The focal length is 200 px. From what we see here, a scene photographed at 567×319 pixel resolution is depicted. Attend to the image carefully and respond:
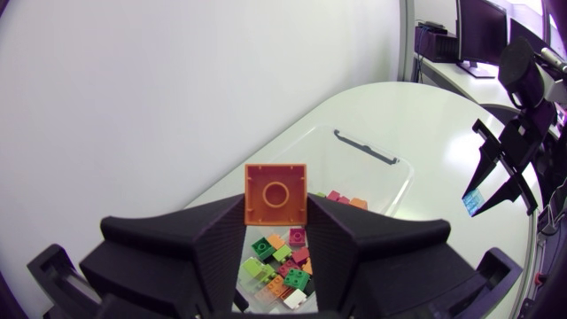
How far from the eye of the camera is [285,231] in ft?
1.25

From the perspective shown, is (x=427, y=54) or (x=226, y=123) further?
(x=427, y=54)

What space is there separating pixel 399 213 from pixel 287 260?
255 mm

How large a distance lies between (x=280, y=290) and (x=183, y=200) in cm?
34.7

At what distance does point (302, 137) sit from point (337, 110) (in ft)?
1.35

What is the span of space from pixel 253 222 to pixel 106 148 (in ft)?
1.29

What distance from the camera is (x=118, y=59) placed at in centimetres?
26.3

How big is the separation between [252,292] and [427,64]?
1.41 m

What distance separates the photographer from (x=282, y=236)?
14.72 inches

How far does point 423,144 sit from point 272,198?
0.57 meters

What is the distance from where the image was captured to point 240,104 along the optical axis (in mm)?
513

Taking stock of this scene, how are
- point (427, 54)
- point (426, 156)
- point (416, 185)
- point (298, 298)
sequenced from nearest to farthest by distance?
point (298, 298), point (416, 185), point (426, 156), point (427, 54)

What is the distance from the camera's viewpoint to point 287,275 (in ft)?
0.92

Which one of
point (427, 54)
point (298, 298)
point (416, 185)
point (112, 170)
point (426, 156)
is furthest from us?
point (427, 54)

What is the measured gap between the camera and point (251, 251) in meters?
0.33

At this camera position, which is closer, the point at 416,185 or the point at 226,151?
the point at 416,185

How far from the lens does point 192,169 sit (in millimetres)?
482

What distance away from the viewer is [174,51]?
340 millimetres

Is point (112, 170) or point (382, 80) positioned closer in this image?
point (112, 170)

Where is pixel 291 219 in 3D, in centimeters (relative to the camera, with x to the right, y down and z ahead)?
(0.8, 4.0, 10.2)

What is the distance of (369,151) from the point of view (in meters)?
0.30

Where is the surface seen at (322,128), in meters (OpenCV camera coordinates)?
(0.084, -0.029, 0.344)

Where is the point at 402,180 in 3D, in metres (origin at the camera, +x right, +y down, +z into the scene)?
(0.187, 0.052, 0.249)
